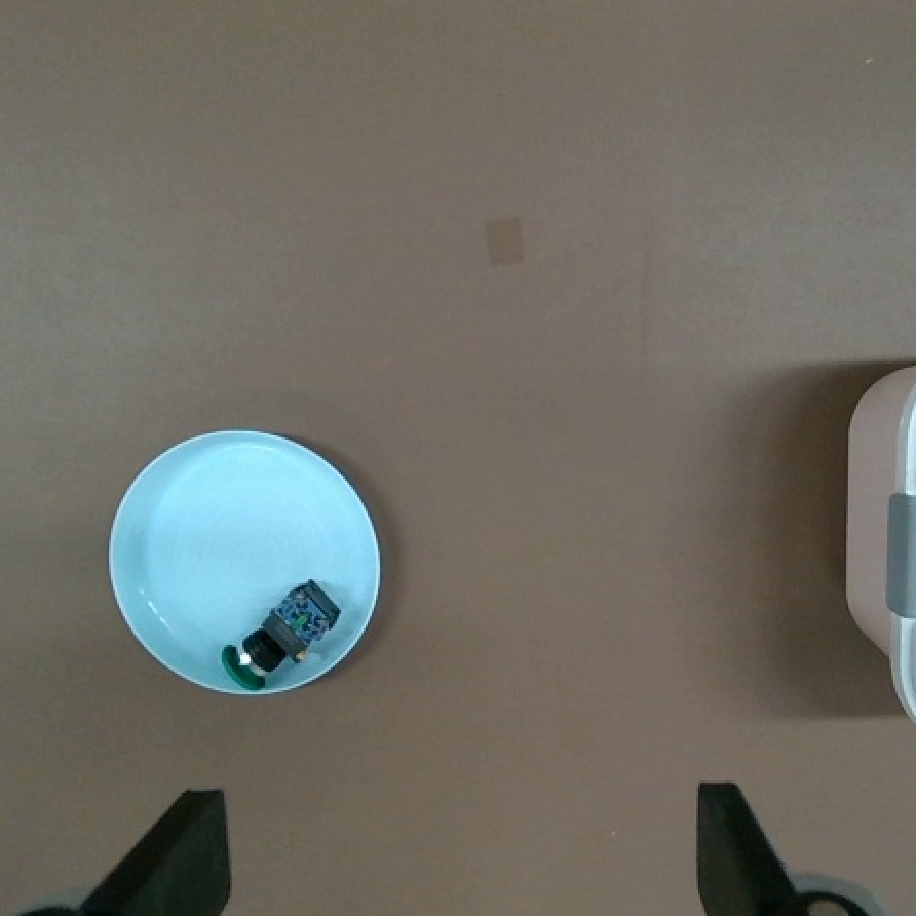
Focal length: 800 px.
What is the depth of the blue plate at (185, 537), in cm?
54.4
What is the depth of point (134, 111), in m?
0.52
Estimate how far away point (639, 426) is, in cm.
54.8
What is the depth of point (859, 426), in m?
0.51
